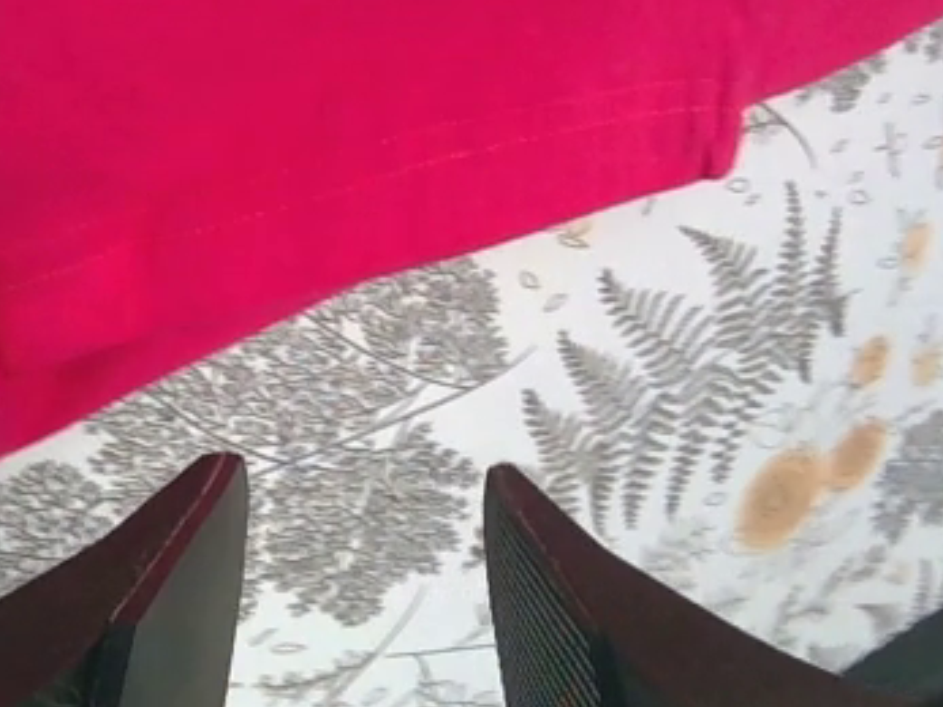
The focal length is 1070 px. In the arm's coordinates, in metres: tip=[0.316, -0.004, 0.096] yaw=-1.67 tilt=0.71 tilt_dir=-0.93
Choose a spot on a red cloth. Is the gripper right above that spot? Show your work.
Red cloth: at (172, 14)
Spot straight below the gripper: (171, 327)
Offset right in the image ≈ 0.005 m
Offset up in the image ≈ 0.056 m
Image right, in the arm's axes = (cos(yaw), sin(yaw)) = (cos(-1.67), sin(-1.67)) = (-0.099, -0.995)
Image up, in the arm's axes = (-sin(yaw), cos(yaw)) = (0.995, -0.099)
Move = offset right × image right + offset up × image up = 0.005 × (-0.099, -0.995) + 0.056 × (0.995, -0.099) = (0.055, -0.011) m
Goal = tip + move = (0.316, -0.004) + (0.055, -0.011) = (0.371, -0.015) m
Distance to move = √(0.055² + (-0.011)²) = 0.056 m
Lined up (within 0.02 m)? 0.056 ≥ 0.02, so no
